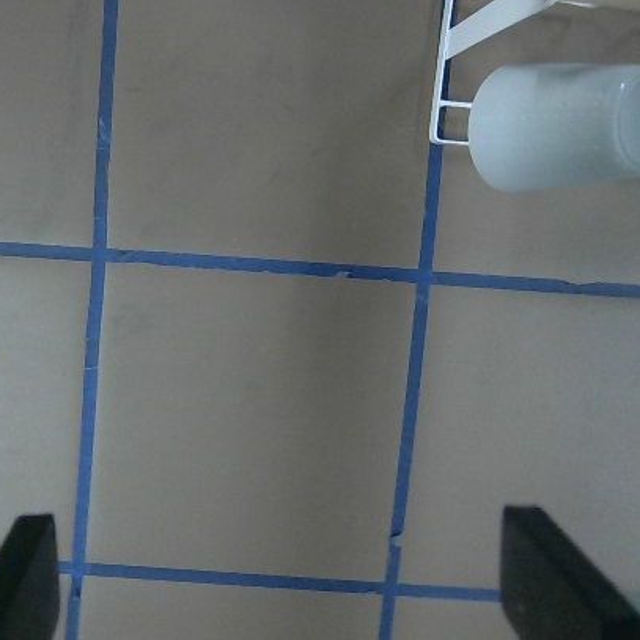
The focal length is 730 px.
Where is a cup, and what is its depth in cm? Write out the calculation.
Location: (551, 125)
Endpoints: (570, 65), (570, 184)
Size in the image = 184 - 65 = 119 px
Real size ~ 6.4 cm
Depth = focal length * real size / size in the image = 730 * 6.4 / 119 = 39.3 cm
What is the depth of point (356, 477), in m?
0.55
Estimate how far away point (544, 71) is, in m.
0.40
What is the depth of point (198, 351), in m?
0.54
